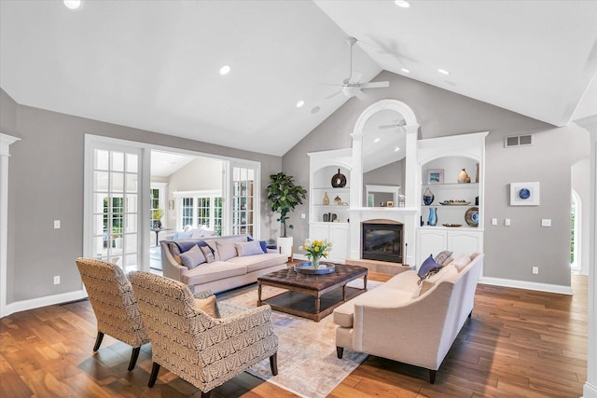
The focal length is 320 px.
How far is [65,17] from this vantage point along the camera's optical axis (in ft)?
11.0

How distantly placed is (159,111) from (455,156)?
537 centimetres

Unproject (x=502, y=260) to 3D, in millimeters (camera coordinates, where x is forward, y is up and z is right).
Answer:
(5508, -1061, 3512)

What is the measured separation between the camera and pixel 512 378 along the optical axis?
2.58m

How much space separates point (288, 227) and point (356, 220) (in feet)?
6.72

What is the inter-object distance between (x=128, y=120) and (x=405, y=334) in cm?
499

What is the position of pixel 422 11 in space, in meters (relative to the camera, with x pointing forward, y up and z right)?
(3.22, 1.89, 1.25)

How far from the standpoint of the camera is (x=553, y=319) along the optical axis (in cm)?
390

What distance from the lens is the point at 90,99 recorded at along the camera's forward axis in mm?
4461

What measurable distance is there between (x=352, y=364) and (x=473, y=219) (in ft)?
14.1

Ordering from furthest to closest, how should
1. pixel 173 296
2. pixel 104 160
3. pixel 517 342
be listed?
pixel 104 160 → pixel 517 342 → pixel 173 296

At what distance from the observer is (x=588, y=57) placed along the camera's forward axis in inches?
115

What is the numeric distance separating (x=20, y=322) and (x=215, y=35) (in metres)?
4.24

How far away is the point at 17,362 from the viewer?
9.25 ft

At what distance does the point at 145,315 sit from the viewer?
236 centimetres

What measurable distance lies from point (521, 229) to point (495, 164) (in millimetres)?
1181

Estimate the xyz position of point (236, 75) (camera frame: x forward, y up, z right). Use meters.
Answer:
(5.19, 2.00, -1.01)

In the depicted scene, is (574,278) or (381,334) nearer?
(381,334)

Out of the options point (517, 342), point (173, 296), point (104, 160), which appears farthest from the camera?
point (104, 160)

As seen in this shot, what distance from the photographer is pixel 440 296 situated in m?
2.35

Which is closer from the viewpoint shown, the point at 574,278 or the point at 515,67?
the point at 515,67

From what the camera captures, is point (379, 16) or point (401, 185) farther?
point (401, 185)

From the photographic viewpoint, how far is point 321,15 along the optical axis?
4801 mm
